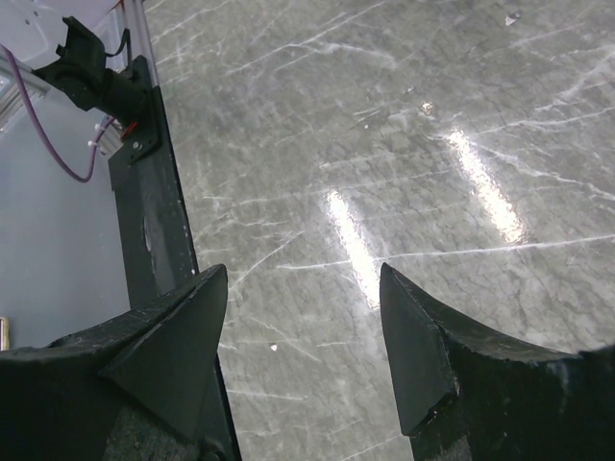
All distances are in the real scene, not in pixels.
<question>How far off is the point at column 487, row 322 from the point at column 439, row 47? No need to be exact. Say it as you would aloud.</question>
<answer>Ten inches.</answer>
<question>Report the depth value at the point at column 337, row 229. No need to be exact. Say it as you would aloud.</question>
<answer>Fifteen inches.</answer>
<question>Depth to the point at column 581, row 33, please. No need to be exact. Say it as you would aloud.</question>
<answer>Twelve inches.</answer>
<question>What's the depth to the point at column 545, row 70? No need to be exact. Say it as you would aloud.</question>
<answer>Thirteen inches.</answer>
